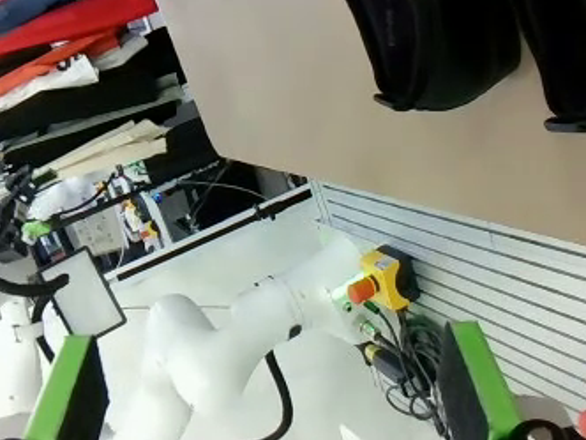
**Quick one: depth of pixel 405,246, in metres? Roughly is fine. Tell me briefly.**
Pixel 405,246 has a depth from the camera of 1.0 metres.

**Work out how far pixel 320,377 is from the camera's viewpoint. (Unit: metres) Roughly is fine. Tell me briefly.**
The camera sees pixel 320,377 at a depth of 1.5 metres.

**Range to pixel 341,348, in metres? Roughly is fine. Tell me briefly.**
Looking through the camera, pixel 341,348 is about 1.5 metres away.

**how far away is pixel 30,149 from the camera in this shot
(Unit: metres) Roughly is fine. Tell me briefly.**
Pixel 30,149 sits 2.1 metres from the camera.

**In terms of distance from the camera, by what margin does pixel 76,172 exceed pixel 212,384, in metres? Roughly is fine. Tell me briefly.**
Pixel 76,172 is farther from the camera than pixel 212,384 by 1.1 metres.

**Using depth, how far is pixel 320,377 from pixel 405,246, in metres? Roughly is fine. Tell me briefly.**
A straight line from pixel 320,377 to pixel 405,246 would be 0.6 metres long.

